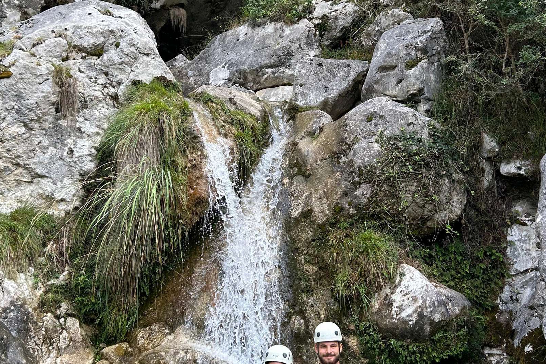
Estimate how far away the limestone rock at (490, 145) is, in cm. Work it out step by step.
Opposite edges: (485, 133), (486, 158)
Actual size ~ 33.2 cm
Apparent size = sqrt((486 - 485)**2 + (158 - 133)**2) = 25 px
Focal length ~ 450 px
Depth = focal length * actual size / apparent size = 450 * 33.2 / 25 = 597.6 cm
